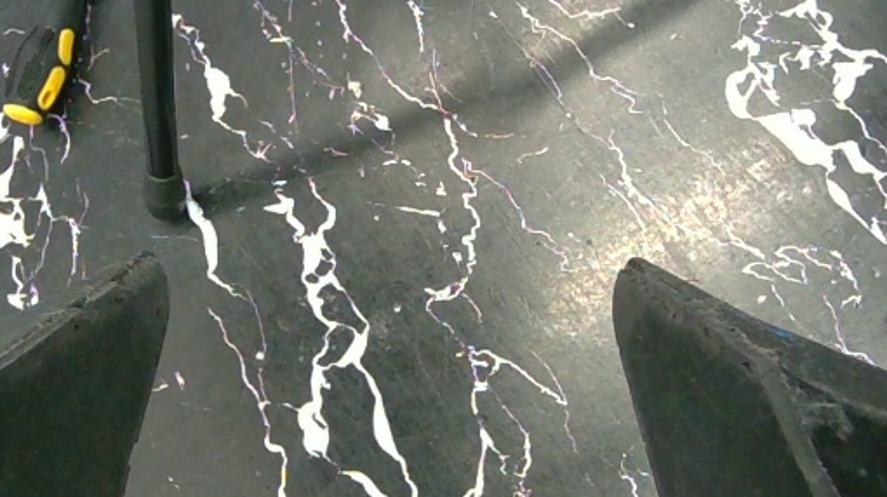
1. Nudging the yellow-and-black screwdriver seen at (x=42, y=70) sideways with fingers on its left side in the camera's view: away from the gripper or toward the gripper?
Toward the gripper.
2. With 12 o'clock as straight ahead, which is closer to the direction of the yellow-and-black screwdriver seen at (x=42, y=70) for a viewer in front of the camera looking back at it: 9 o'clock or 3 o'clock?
3 o'clock.
